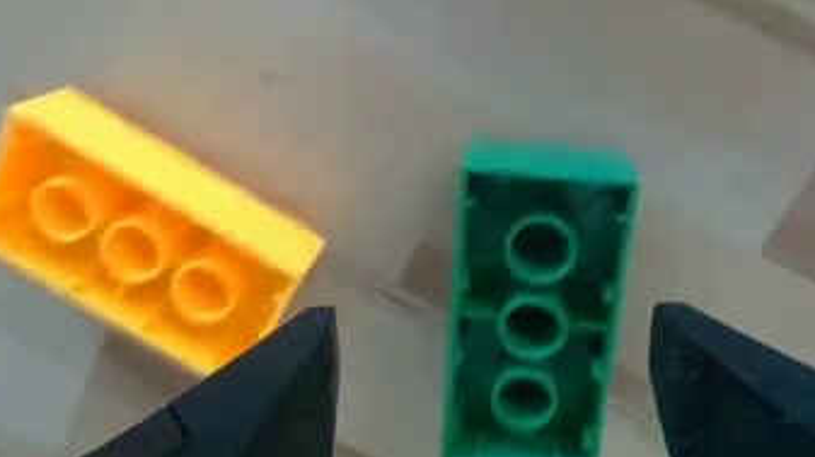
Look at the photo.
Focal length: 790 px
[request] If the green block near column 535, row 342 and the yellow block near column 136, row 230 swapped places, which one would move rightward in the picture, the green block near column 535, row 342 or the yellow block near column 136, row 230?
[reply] the yellow block
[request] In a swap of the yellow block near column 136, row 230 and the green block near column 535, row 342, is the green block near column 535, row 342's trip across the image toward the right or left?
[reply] left
